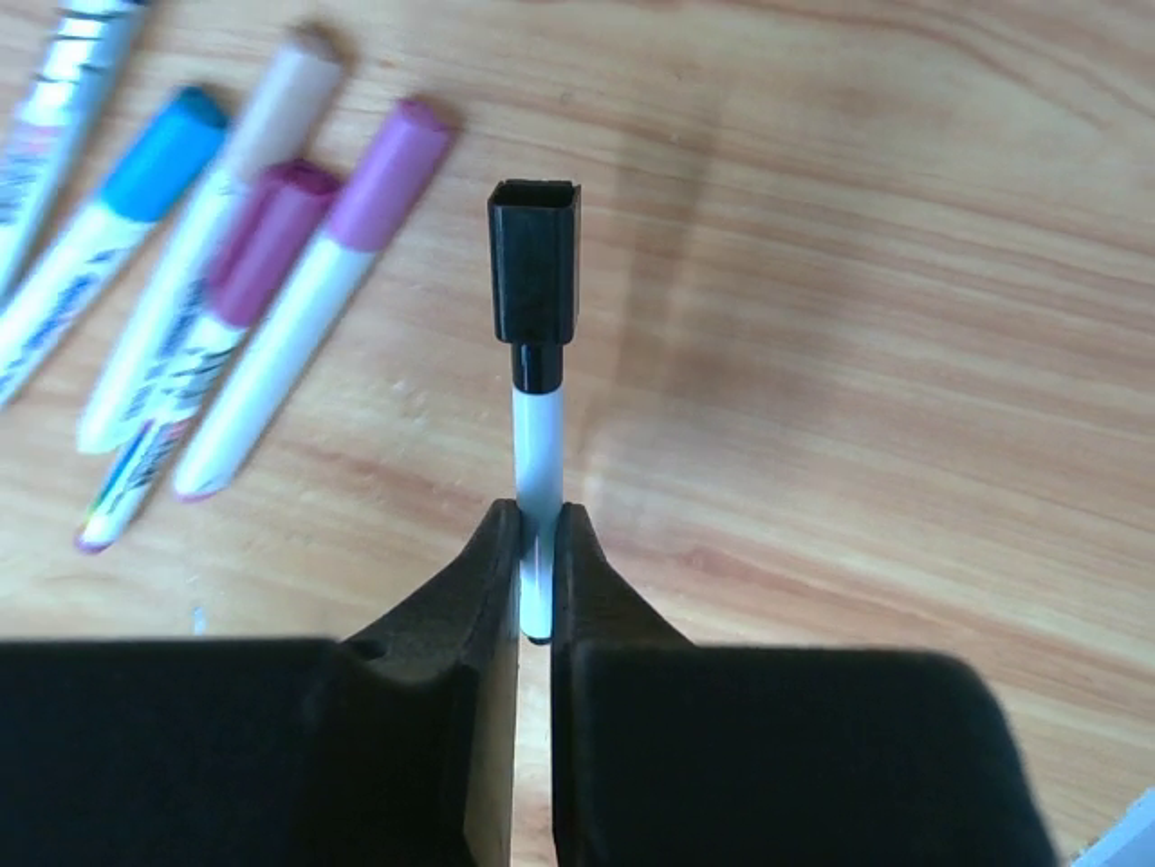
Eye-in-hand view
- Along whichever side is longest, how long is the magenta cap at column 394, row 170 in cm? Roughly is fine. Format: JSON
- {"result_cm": 3}
